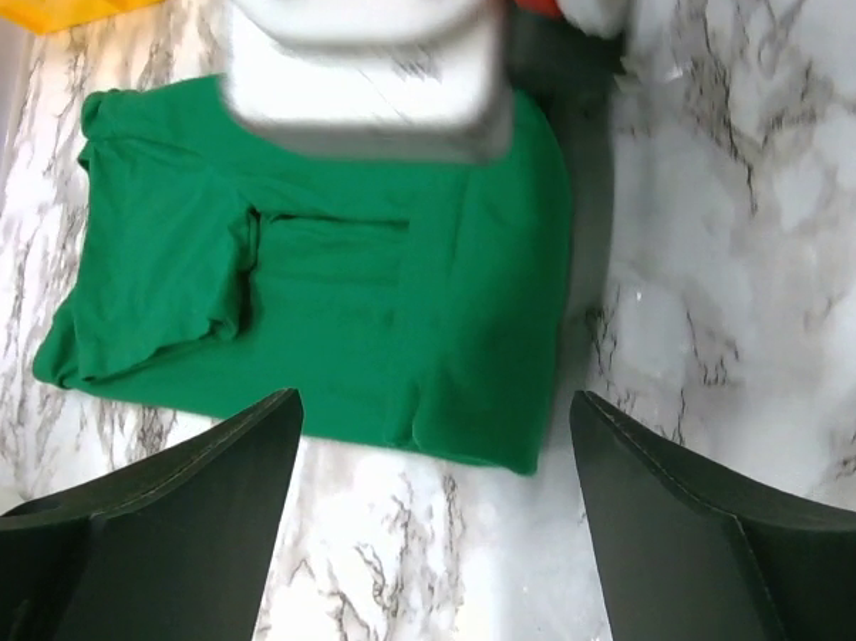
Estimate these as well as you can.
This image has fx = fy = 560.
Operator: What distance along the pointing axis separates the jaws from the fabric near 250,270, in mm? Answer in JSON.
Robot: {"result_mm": 148}
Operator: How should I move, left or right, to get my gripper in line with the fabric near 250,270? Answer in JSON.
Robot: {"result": "left"}
